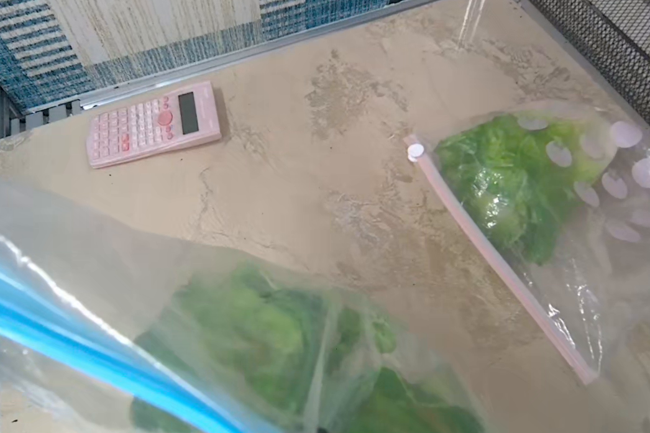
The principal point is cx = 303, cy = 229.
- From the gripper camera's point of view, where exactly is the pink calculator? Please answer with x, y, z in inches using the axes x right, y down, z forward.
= (-5.9, -4.5, 19.4)
